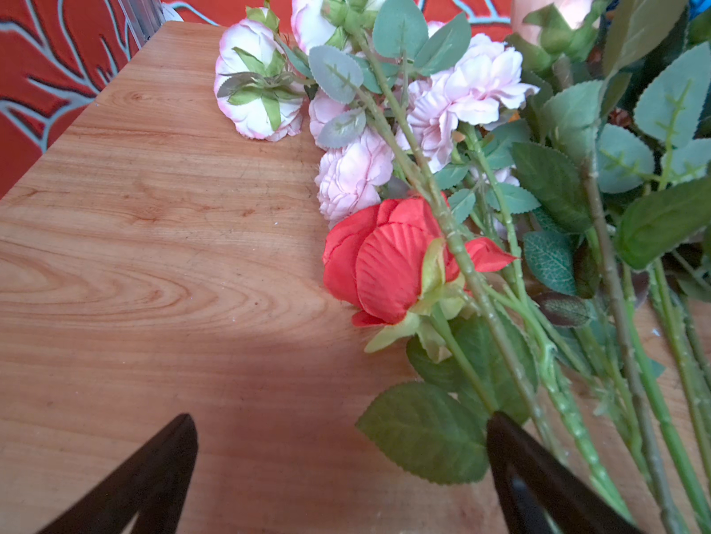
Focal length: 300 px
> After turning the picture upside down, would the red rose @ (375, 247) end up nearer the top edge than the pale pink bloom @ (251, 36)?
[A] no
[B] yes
[B]
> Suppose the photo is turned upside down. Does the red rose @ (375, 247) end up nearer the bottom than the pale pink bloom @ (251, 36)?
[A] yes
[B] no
[B]
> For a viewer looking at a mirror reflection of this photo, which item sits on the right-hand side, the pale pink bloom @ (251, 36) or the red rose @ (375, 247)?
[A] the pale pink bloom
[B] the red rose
[A]
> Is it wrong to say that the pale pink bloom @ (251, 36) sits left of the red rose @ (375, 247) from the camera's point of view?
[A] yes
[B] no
[B]
